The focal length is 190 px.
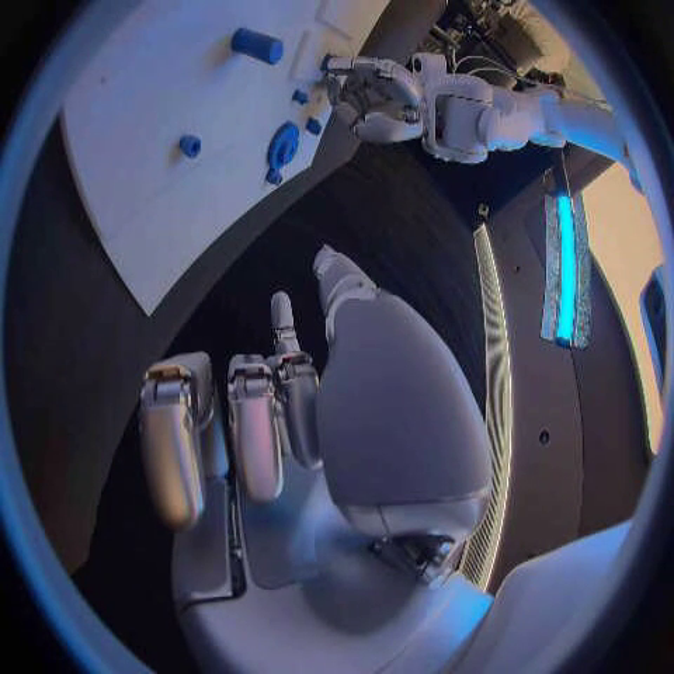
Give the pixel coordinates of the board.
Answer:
[127, 156]

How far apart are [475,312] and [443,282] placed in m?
0.45

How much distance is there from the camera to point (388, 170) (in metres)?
1.39

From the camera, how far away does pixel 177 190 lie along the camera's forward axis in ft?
0.38

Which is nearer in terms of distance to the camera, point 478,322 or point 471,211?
point 478,322

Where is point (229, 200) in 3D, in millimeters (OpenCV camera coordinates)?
(-132, -141, 201)

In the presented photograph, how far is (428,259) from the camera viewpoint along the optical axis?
1.19m

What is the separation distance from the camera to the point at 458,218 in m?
1.85

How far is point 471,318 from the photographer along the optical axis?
1244mm

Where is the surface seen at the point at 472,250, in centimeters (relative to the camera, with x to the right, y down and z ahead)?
(161.1, -78.2, 172.8)

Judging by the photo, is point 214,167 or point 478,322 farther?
point 478,322

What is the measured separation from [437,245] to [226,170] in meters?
1.57

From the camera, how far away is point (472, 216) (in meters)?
2.02

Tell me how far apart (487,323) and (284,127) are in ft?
5.95

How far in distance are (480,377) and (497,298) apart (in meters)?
0.74

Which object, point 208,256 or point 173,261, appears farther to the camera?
point 208,256

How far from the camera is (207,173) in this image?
0.14 meters

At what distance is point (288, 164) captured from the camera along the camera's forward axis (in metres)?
0.28
